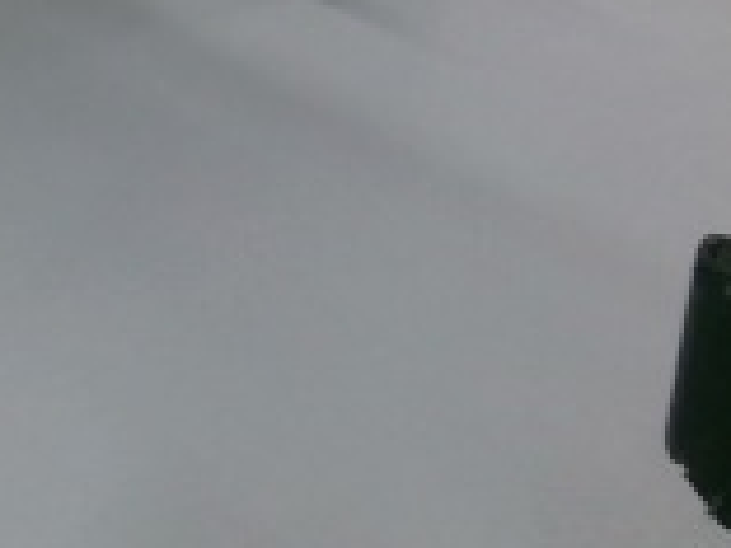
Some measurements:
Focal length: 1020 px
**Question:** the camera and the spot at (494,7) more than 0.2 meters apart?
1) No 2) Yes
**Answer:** 2) Yes

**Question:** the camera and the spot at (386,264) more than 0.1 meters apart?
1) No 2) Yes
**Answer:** 2) Yes

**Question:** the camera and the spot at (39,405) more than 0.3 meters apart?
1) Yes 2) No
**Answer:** 2) No

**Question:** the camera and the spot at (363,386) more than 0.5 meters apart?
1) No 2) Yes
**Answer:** 1) No

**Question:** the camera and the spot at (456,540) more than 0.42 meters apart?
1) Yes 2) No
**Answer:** 2) No

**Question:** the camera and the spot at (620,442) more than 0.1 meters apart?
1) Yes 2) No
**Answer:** 1) Yes

